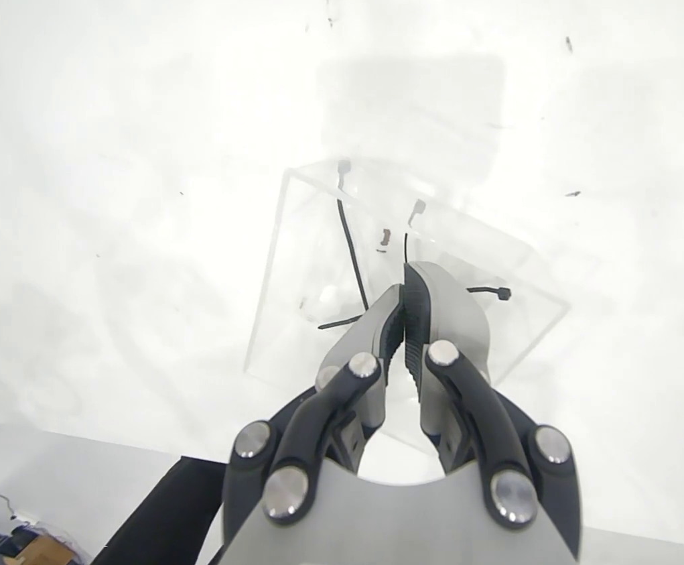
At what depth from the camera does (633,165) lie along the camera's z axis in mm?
85

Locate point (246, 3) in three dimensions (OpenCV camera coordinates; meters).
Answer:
(-0.031, -0.096, 0.112)

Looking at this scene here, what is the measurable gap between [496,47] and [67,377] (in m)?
0.359

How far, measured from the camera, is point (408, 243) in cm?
13.0

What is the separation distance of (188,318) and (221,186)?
92 millimetres

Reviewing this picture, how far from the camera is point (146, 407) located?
0.273 m

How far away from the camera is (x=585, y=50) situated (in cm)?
7.8

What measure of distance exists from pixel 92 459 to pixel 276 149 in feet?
9.542

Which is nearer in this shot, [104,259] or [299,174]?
[299,174]

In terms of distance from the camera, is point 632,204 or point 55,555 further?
point 55,555

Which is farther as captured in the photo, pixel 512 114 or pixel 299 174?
pixel 299 174

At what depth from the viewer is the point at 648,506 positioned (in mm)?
150

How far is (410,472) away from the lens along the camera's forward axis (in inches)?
8.23

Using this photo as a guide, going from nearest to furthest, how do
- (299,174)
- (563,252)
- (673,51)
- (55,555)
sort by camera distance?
(673,51) < (563,252) < (299,174) < (55,555)

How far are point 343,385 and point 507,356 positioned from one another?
0.104m

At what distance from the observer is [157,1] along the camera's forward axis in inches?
4.84

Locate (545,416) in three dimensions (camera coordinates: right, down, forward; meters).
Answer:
(0.113, 0.075, 0.146)

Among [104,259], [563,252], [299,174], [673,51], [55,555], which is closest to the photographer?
[673,51]

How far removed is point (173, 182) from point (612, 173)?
7.33 inches

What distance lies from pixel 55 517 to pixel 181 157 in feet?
14.115

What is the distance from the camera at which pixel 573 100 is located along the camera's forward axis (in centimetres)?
8.5

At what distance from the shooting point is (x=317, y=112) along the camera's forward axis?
11.9cm

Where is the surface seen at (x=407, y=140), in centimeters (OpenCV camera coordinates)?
(2.6, -5.4, 11.0)
